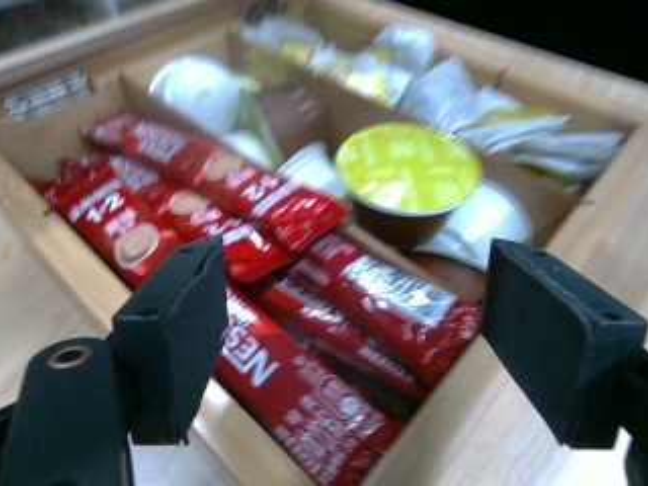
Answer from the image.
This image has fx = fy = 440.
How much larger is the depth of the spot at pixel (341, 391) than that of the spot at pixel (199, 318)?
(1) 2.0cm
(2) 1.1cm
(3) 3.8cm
(3)
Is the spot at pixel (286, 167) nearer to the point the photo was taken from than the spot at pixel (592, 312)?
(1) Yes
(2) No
(2)
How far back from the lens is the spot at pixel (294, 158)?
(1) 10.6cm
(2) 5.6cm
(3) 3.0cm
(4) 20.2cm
(4)
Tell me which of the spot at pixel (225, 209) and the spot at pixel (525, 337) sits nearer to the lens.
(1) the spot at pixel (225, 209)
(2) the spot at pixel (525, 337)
(2)
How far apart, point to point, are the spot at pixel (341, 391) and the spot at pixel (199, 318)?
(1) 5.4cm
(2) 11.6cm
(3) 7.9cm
(1)
